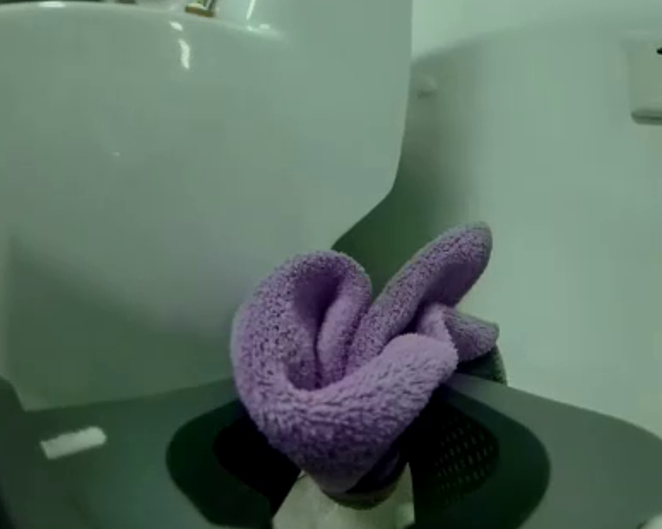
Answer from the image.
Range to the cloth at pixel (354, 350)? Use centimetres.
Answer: Seen from the camera, the cloth at pixel (354, 350) lies at a depth of 7.7 cm.
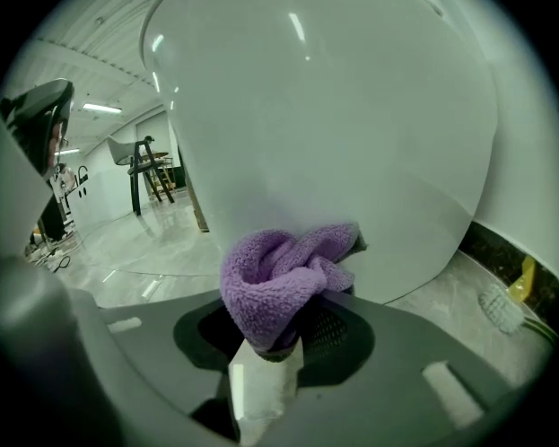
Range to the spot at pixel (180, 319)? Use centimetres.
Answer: Seen from the camera, the spot at pixel (180, 319) lies at a depth of 4.3 cm.
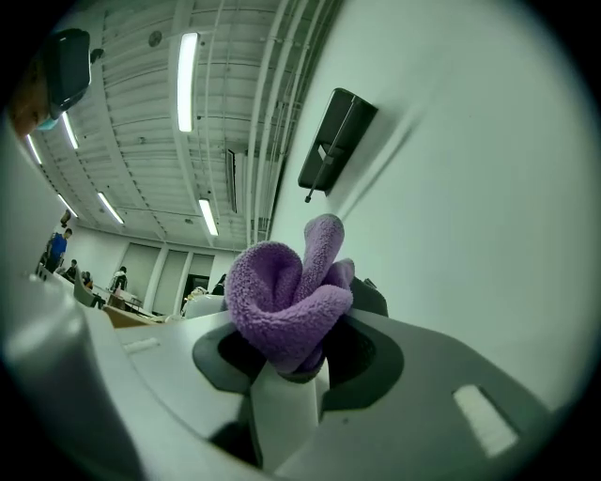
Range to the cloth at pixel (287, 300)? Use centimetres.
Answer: Seen from the camera, the cloth at pixel (287, 300) lies at a depth of 8.5 cm.
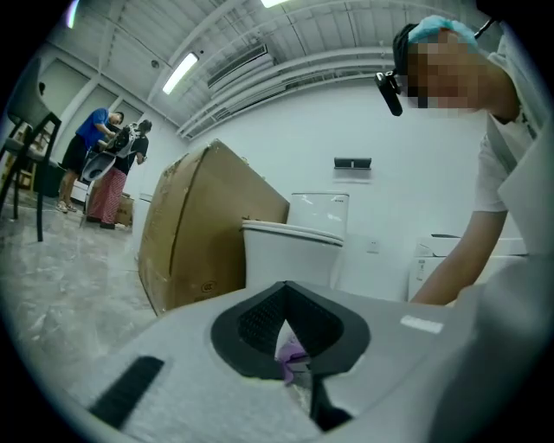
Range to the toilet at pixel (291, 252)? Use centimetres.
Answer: Seen from the camera, the toilet at pixel (291, 252) lies at a depth of 31.8 cm.
